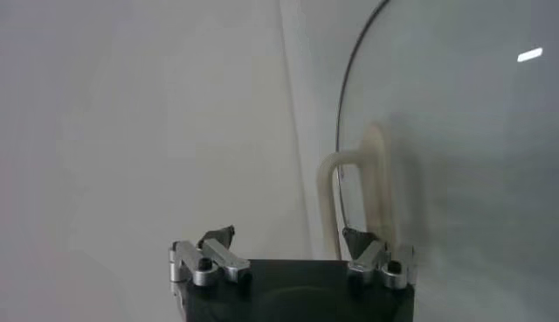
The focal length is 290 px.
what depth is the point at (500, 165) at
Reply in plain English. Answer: That's 6.4 inches.
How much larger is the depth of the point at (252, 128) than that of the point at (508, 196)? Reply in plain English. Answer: By about 15.5 inches.
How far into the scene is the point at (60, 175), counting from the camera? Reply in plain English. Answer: Its depth is about 19.8 inches.
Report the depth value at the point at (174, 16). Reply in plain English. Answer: I'd estimate 21.0 inches.
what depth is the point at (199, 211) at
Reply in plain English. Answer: Somewhere near 21.1 inches.
